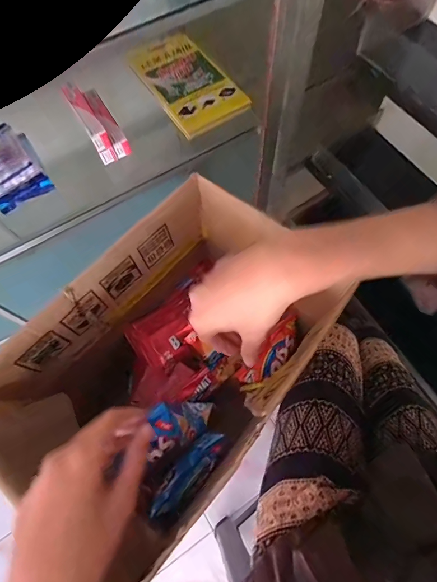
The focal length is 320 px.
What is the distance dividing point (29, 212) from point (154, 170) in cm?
45.9

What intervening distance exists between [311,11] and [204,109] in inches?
8.78

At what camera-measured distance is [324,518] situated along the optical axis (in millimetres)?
375

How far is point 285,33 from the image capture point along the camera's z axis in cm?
45.5

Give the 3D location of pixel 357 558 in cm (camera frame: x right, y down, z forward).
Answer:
(14.1, 27.1, 32.7)

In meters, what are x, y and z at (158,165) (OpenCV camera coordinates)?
(-0.145, -0.304, 0.782)

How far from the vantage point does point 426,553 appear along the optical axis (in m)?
0.34

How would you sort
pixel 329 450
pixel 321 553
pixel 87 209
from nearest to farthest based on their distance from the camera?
pixel 321 553
pixel 329 450
pixel 87 209

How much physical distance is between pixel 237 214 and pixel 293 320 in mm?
205

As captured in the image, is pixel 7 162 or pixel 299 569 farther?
pixel 7 162

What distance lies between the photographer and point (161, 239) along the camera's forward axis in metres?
0.40

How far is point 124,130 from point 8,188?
30.7 centimetres

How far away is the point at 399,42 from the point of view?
42.6 cm

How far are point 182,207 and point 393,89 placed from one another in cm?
36.2

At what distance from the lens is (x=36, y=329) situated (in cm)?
32.5

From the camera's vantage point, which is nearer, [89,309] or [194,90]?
[89,309]

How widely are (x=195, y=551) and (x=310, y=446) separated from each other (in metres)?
0.64

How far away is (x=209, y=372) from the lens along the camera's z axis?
19.08 inches

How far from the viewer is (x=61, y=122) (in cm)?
69.8

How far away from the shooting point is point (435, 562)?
0.33m

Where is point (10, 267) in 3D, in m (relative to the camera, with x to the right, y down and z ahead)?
(-0.425, -0.049, 0.664)

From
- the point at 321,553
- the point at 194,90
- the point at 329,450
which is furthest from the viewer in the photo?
the point at 194,90

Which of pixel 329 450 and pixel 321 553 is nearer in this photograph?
pixel 321 553
